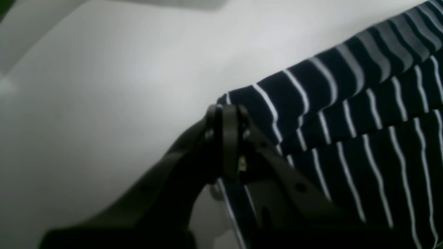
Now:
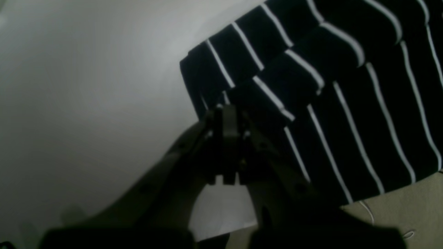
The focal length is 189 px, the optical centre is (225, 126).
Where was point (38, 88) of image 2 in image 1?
[47, 164]
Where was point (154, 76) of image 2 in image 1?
hidden
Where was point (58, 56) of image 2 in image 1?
[78, 141]
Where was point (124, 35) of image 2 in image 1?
[149, 137]
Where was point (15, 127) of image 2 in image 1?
[9, 196]
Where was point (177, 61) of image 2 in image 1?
hidden
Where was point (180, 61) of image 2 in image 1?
hidden
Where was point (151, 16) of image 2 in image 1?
[177, 128]
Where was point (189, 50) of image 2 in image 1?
hidden
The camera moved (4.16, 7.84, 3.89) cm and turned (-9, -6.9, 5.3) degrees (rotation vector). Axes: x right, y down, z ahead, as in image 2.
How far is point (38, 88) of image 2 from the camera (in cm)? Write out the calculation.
Match in image 1: (47, 164)
Lens distortion: small
Without the rotation = (47, 164) rotated by (9, 6.9, -5.3) degrees = (91, 145)
Shift in y = 145 − 88 = 57 px
Pixels from centre = 145 − 126 = 19 px
Depth = (focal length × move down − pixels from centre × move ahead) / shift = (189 × 7.84 − 19 × 3.89) / 57 = (1481.76 − 73.91) / 57 = 1407.85 / 57 = 24.7 cm
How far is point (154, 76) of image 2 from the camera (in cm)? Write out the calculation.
Match in image 1: hidden, so can't triangulate
Depth by eye ≈ 19.3 cm
